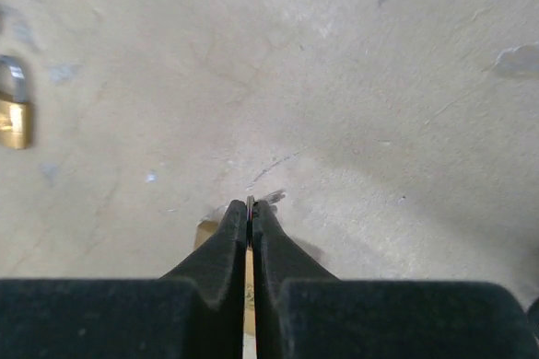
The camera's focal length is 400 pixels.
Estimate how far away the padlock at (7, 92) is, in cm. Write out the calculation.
Actual size ≈ 5.9 cm
Endpoints: (7, 55), (7, 146)
Size in pixels = 146 − 55 = 91 px
Depth = focal length × actual size ÷ size in pixels = 400 × 5.9 ÷ 91 = 25.9 cm
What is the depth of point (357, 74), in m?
0.179
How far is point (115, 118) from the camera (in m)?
0.236
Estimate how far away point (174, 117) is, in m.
0.221
